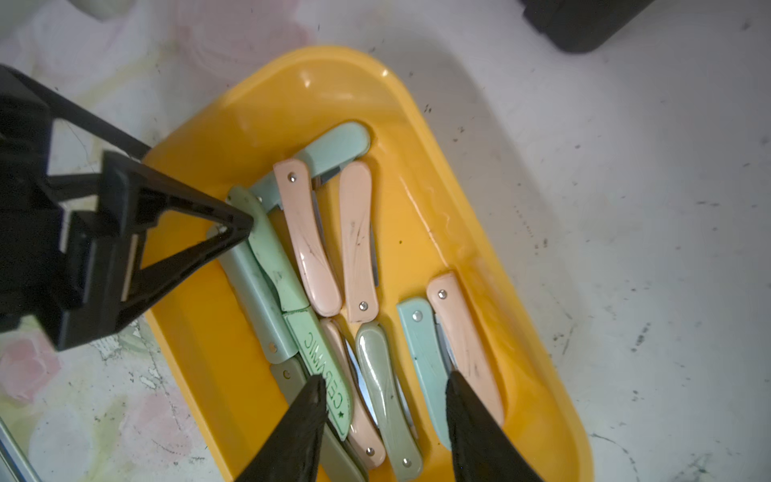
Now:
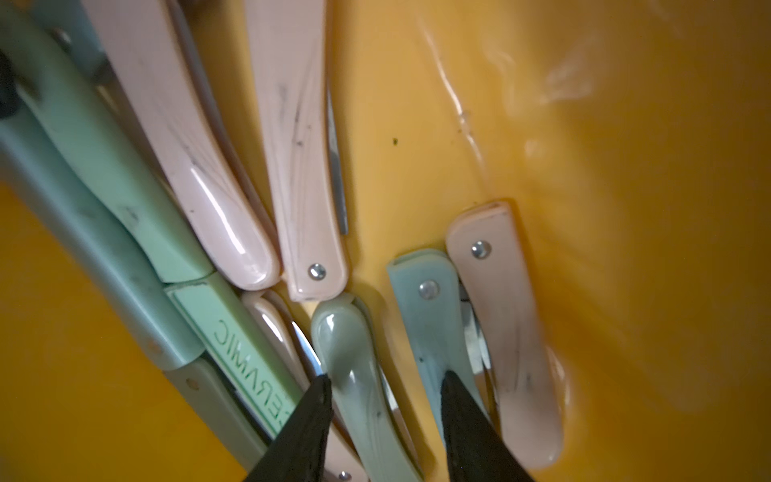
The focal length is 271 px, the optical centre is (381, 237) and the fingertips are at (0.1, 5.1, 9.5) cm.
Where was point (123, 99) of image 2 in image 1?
[283, 224]
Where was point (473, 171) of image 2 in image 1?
[437, 256]
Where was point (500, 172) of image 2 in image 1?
[449, 257]
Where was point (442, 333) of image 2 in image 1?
[426, 341]
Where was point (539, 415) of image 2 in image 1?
[486, 391]
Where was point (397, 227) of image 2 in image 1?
[401, 284]
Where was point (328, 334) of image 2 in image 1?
[366, 342]
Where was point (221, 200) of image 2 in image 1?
[320, 269]
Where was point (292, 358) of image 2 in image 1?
[344, 359]
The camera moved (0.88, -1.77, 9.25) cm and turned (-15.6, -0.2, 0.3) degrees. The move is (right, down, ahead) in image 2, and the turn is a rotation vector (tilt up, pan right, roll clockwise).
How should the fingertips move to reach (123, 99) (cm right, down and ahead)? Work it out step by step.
Same point in image 1: (283, 224)
Lens distortion: small
Corrected for the turn = (283, 224) rotated by (15.6, 0.2, -0.3) degrees = (279, 148)
Shift in x = 279 - 123 = 156 px
Pixels from centre = 279 - 381 = -102 px
Depth = (focal length * move right - pixels from centre * move ahead) / shift = (271 * 0.88 - (-102) * 9.25) / 156 = (238.48 - (-943.5)) / 156 = 1181.98 / 156 = 7.6 cm
Right of the camera ≈ -7.3 cm
Down from the camera ≈ -3.6 cm
From the fingertips = (right, down, depth) - fingertips = (-7.3, -3.6, 7.6) - (0.1, 5.1, 9.5) = (-7.4, -8.7, -1.9) cm
Between the fingers? no
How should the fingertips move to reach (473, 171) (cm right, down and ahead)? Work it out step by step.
Same point in image 1: (437, 256)
Lens distortion: small
Corrected for the turn = (437, 256) rotated by (15.6, 0.2, -0.3) degrees = (439, 181)
Shift in x = 439 - 473 = -34 px
Pixels from centre = 439 - 381 = 58 px
Depth = (focal length * move right - pixels from centre * move ahead) / shift = (271 * 0.88 - 58 * 9.25) / (-34) = (238.48 - 536.5) / (-34) = -298.02 / (-34) = 8.8 cm
Right of the camera = (x - centre x) * depth / focal length = (473 - 381) * 8.8 / 271 = 3.0 cm
Down from the camera = (y - centre y) * depth / focal length = (171 - 237) * 8.8 / 271 = -2.1 cm
From the fingertips = (right, down, depth) - fingertips = (3.0, -2.1, 8.8) - (0.1, 5.1, 9.5) = (2.9, -7.2, -0.7) cm
Between the fingers? no
